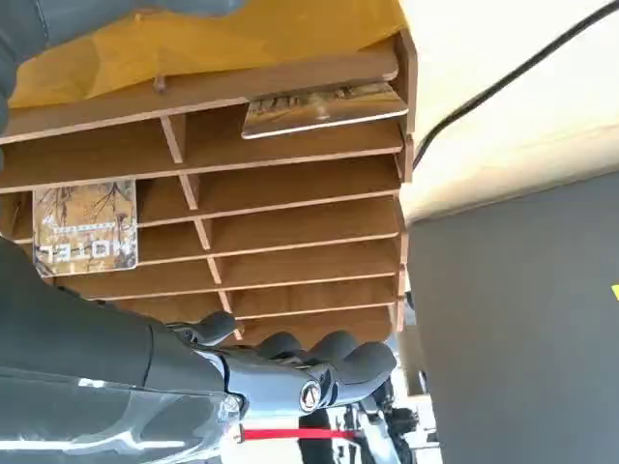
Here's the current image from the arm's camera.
the wooden rack at x=280, y=243 depth: 22 cm
distance from camera to the surface at x=74, y=92: 18 cm
the surface at x=298, y=275 distance to camera: 24 cm
distance camera to the surface at x=558, y=165: 36 cm
camera range to the surface at x=314, y=213: 23 cm
the wooden rack at x=280, y=243 to the surface at x=74, y=92 dist: 12 cm
the surface at x=219, y=30 camera depth: 19 cm
